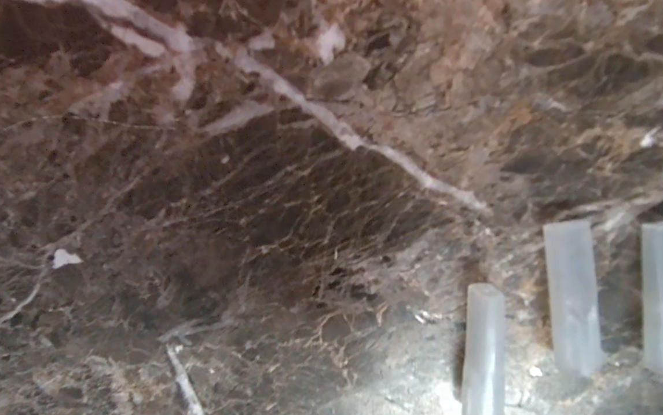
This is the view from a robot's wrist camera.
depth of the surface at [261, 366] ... 13 cm
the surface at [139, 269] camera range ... 12 cm
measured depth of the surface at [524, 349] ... 12 cm
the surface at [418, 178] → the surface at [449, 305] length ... 4 cm
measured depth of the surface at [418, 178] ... 11 cm
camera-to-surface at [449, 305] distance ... 12 cm
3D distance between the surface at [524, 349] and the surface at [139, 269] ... 12 cm
